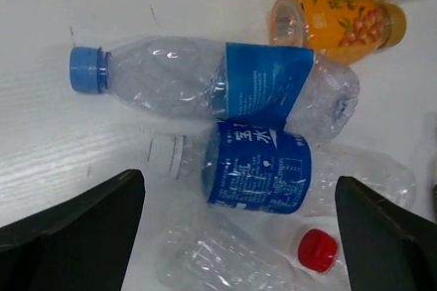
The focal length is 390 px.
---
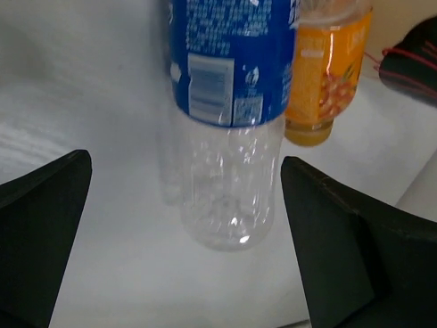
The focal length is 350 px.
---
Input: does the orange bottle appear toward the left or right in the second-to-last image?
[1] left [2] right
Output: 2
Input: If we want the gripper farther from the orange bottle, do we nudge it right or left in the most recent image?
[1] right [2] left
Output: 2
